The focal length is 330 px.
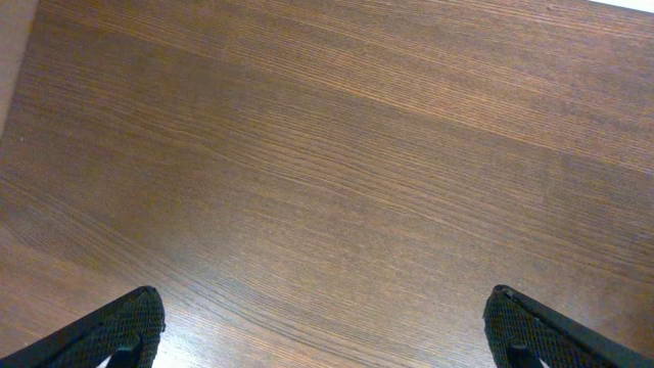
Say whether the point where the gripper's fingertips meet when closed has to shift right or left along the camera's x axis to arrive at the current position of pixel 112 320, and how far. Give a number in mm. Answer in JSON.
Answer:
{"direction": "left", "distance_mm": 48}

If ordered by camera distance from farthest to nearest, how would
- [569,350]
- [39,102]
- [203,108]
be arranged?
[39,102] → [203,108] → [569,350]

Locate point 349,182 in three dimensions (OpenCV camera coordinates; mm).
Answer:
(23, -3, 355)

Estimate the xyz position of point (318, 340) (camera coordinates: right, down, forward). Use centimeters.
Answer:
(-1.1, 16.6, 35.3)

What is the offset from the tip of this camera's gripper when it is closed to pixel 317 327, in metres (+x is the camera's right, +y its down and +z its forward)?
(-0.011, 0.119, 0.258)

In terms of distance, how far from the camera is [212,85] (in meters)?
0.380

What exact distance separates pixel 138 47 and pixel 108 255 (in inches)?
9.84

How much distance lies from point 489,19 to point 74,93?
48.9 cm

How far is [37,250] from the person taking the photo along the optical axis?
0.402 metres

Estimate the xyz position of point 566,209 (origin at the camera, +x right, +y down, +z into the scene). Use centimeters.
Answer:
(23.6, 2.4, 32.6)

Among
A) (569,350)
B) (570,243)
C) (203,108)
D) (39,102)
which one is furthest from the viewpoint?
(39,102)

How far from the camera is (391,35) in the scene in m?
0.355

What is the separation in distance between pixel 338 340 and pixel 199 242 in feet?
0.614

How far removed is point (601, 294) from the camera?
319 mm

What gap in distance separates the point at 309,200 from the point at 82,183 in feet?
0.919

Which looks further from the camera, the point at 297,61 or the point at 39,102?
the point at 39,102

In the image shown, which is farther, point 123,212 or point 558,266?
point 123,212

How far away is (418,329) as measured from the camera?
1.115 ft

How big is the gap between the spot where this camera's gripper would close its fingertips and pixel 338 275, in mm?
265

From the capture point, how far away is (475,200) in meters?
0.338

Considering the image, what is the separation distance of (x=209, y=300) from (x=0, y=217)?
29.3 cm

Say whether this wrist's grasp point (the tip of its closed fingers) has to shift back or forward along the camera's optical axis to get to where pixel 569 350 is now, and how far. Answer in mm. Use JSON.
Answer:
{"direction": "back", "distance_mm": 31}

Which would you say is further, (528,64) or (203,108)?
(203,108)

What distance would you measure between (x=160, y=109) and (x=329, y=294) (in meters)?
0.287

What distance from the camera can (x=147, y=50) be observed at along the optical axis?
39.3 centimetres

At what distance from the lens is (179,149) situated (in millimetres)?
382

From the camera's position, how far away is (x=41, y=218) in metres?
0.403
